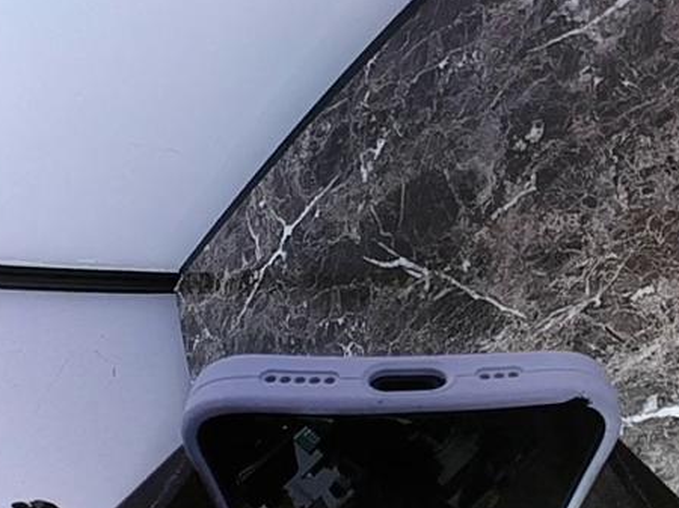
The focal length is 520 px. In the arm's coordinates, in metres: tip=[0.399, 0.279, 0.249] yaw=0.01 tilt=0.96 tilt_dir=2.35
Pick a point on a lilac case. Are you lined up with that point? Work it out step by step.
Lilac case: pixel (263, 385)
Going straight down, the gripper lands at: (399, 470)
Error right in the picture ≈ 0.004 m
Error up in the picture ≈ 0.021 m
Picture right, in the arm's axes = (cos(yaw), sin(yaw)) = (cos(0.01), sin(0.01)) = (1.000, 0.010)
Picture up, in the arm's axes = (-sin(yaw), cos(yaw)) = (-0.010, 1.000)
Move = error right × picture right + error up × picture up = 0.004 × (1.000, 0.010) + 0.021 × (-0.010, 1.000) = (0.004, 0.021) m
New position = tip + move = (0.399, 0.279) + (0.004, 0.021) = (0.403, 0.300) m
Distance to move = √(0.004² + 0.021²) = 0.021 m
Lined up (within 0.02 m)? 0.021 ≥ 0.02, so no
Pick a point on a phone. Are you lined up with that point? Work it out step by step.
Phone: pixel (390, 463)
Going straight down, the gripper lands at: (399, 470)
Error right in the picture ≈ 0.012 m
Error up in the picture ≈ 0.007 m
Picture right, in the arm's axes = (cos(yaw), sin(yaw)) = (cos(0.01), sin(0.01)) = (1.000, 0.010)
Picture up, in the arm's axes = (-sin(yaw), cos(yaw)) = (-0.010, 1.000)
Move = error right × picture right + error up × picture up = 0.012 × (1.000, 0.010) + 0.007 × (-0.010, 1.000) = (0.012, 0.007) m
New position = tip + move = (0.399, 0.279) + (0.012, 0.007) = (0.411, 0.286) m
Distance to move = √(0.012² + 0.007²) = 0.014 m
Lined up (within 0.02 m)? 0.014 < 0.02, so yes
